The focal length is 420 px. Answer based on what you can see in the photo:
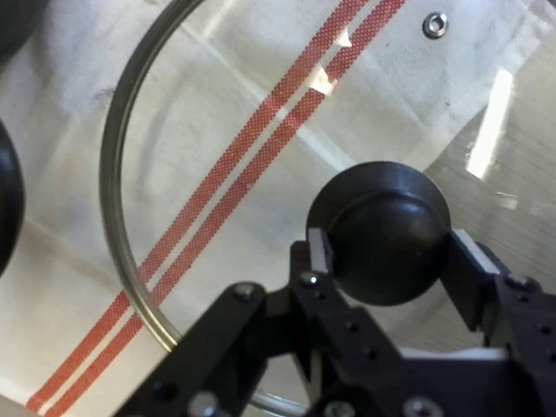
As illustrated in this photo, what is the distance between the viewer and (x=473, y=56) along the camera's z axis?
220mm

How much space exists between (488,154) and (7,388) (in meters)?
0.348

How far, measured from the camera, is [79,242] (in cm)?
26.7

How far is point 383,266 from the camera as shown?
0.158m

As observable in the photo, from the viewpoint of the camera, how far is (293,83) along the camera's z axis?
0.752 feet

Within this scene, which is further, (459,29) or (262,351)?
(459,29)

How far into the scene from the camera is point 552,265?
10.15 inches

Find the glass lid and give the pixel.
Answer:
(375, 130)

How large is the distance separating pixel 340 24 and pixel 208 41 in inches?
2.73

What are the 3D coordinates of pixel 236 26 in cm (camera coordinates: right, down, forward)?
(-2.1, -9.4, 22.2)

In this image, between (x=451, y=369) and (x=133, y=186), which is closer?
(x=451, y=369)

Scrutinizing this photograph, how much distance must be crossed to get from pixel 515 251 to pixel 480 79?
10.9 cm

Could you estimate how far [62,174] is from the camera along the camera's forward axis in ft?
0.830

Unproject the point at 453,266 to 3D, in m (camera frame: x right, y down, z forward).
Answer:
(0.064, 0.021, 0.151)

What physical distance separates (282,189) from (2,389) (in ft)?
0.789

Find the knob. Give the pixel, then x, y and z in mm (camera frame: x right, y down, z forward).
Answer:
[380,228], at (38, 7, 156)

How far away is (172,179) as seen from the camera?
25.0 centimetres

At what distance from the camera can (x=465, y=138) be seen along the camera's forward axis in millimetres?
234

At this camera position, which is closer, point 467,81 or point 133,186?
point 467,81
